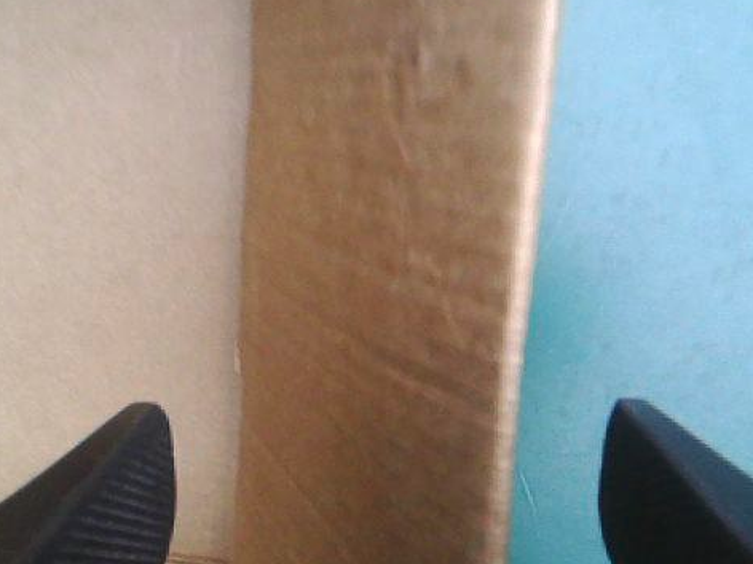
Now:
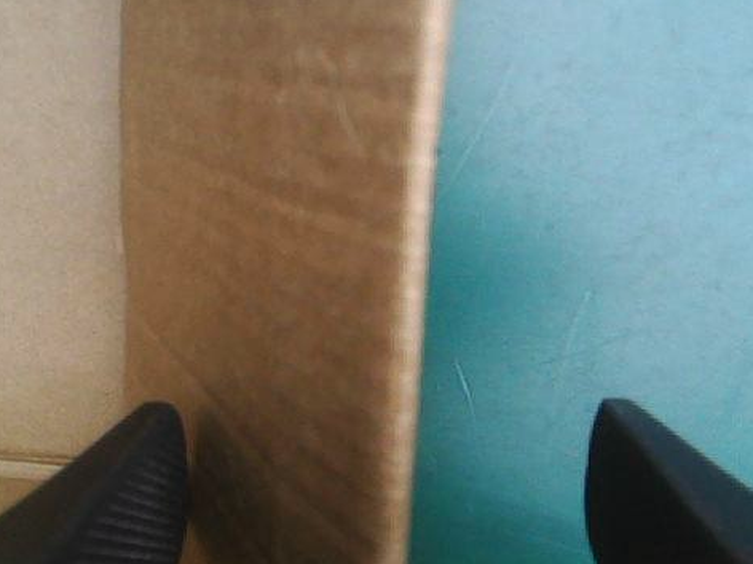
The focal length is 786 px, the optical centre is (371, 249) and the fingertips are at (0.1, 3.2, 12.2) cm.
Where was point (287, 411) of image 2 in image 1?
[397, 545]
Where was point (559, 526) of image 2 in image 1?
out of view
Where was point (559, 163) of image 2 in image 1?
[614, 288]
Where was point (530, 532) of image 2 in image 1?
out of view
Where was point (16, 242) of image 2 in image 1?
[129, 358]
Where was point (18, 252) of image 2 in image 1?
[131, 366]
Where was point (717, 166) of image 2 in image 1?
out of view
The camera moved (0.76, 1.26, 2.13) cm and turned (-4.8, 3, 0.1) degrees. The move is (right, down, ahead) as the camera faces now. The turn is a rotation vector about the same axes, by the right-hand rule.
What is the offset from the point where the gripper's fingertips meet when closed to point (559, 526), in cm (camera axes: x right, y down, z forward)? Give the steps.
Match in image 1: out of view, so can't triangulate
Depth by eye ≈ 19.4 cm
Right of the camera = (x - centre x) × depth / focal length = (559 - 371) × 19.4 / 786 = 4.6 cm
Down from the camera = (y - centre y) × depth / focal length = (526 - 249) × 19.4 / 786 = 6.8 cm
Offset = (right, down, depth) - fingertips = (4.6, 6.8, 19.4) - (0.1, 3.2, 12.2) = (4.5, 3.6, 7.2) cm
Would the fingertips close on that exact spot? no
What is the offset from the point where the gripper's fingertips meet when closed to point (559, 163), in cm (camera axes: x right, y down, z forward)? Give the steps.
Match in image 1: (614, 288)
Lens distortion: small
Without the rotation = (614, 288) rotated by (4.8, -3, -0.1) degrees = (569, 222)
Shift in y = 222 - 163 = 59 px
Pixels from centre = 222 - 249 = -27 px
Depth = (focal length × move down - pixels from centre × move ahead) / shift = (786 × 1.26 - (-27) × 2.13) / 59 = (990.36 - (-57.51)) / 59 = 1047.87 / 59 = 17.8 cm
Right of the camera = (x - centre x) × depth / focal length = (559 - 371) × 17.8 / 786 = 4.3 cm
Down from the camera = (y - centre y) × depth / focal length = (163 - 249) × 17.8 / 786 = -1.9 cm
Offset = (right, down, depth) - fingertips = (4.3, -1.9, 17.8) - (0.1, 3.2, 12.2) = (4.2, -5.1, 5.6) cm
Would the fingertips close on that exact spot? no
